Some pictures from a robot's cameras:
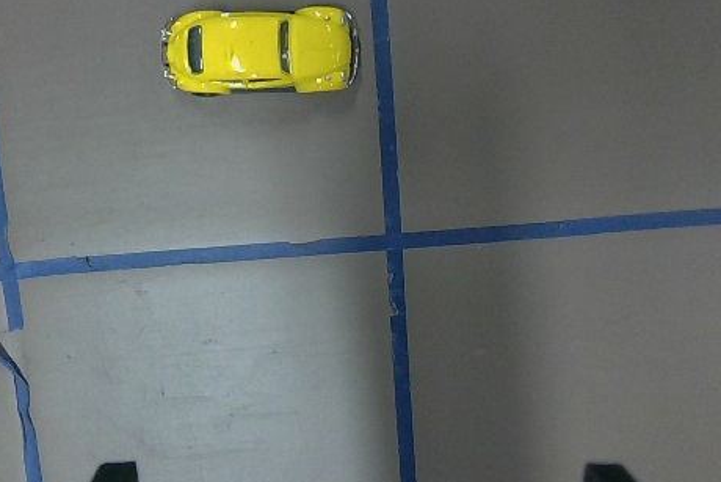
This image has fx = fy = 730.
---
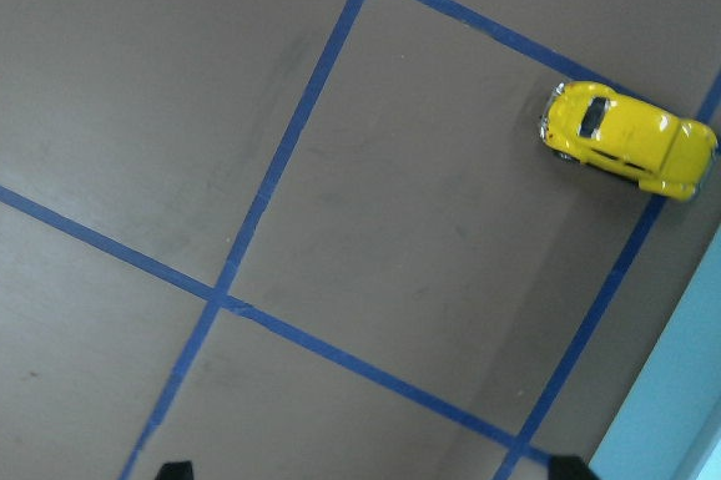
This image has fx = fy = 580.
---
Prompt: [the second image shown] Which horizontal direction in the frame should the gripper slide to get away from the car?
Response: Left.

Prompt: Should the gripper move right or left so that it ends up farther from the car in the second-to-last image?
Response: Right.

